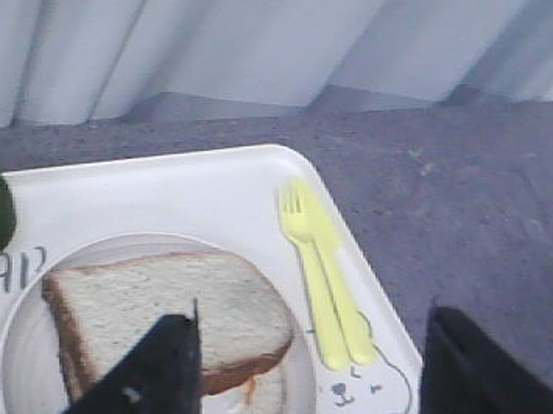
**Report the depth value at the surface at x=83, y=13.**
498 millimeters

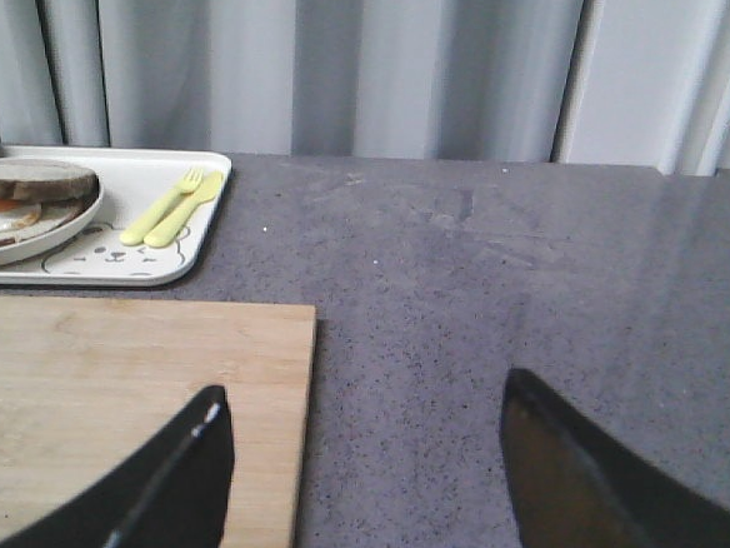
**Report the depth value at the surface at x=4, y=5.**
648 millimeters

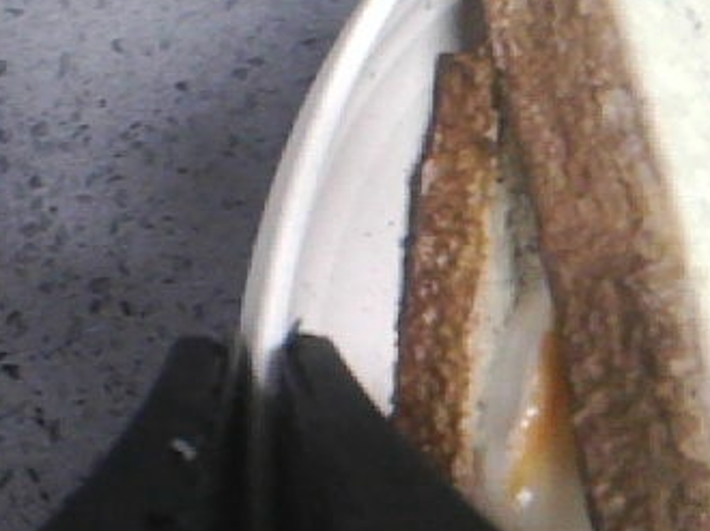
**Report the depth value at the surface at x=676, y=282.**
148 millimeters

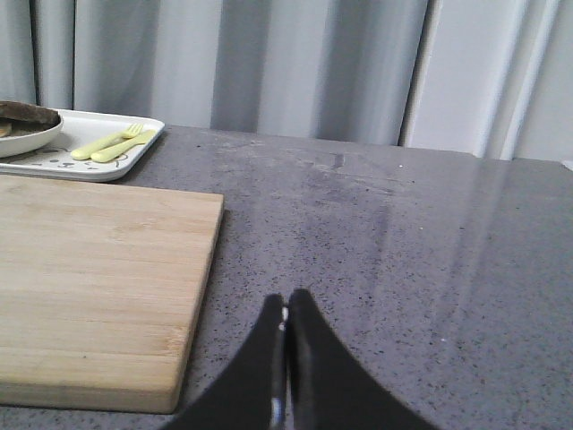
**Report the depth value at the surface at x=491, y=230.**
450 millimeters

